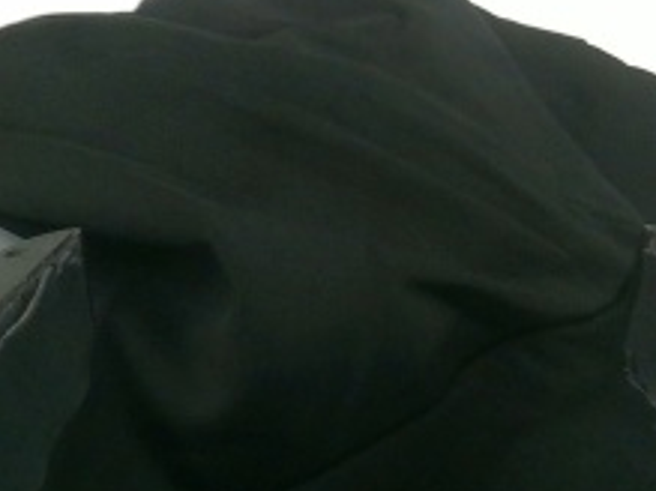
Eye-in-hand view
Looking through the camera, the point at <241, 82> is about 19.0 centimeters away.
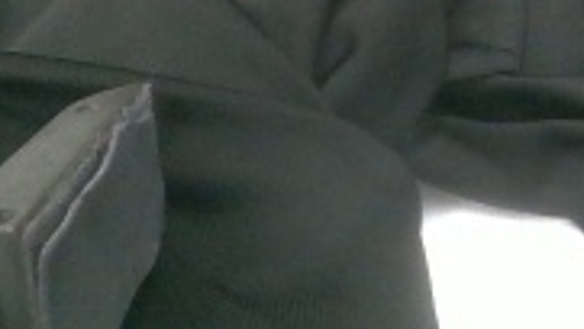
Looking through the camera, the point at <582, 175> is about 16.4 centimeters away.
